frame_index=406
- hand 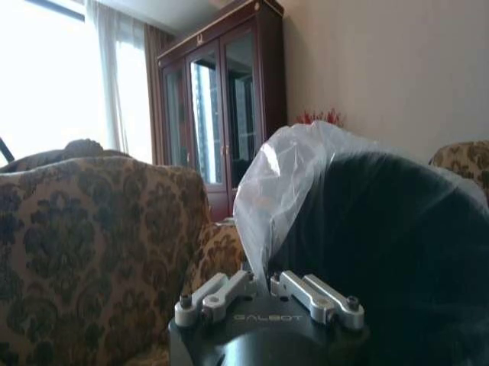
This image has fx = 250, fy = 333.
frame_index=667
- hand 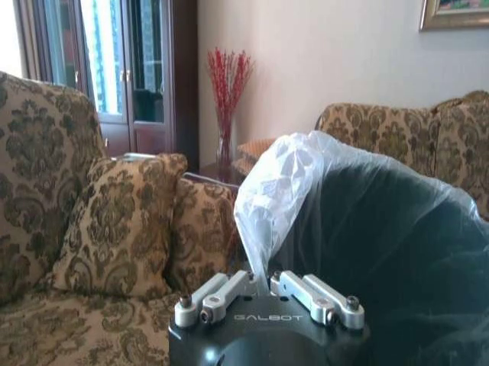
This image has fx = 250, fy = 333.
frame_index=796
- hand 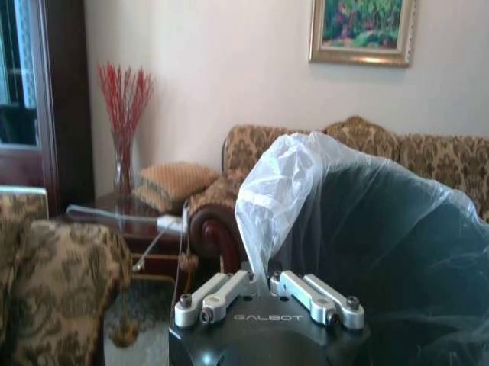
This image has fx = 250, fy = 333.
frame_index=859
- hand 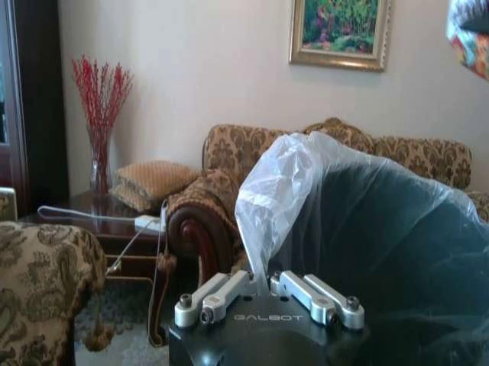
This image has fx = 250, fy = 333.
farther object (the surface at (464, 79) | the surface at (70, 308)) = surface at (464, 79)
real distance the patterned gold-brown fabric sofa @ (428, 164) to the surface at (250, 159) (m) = 1.3
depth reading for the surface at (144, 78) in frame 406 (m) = 3.1
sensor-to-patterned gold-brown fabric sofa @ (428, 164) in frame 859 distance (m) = 1.9
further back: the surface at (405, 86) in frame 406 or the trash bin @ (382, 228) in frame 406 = surface at (405, 86) in frame 406
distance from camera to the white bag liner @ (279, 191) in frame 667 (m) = 0.2
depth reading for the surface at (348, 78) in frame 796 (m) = 2.0
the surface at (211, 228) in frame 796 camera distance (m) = 1.2
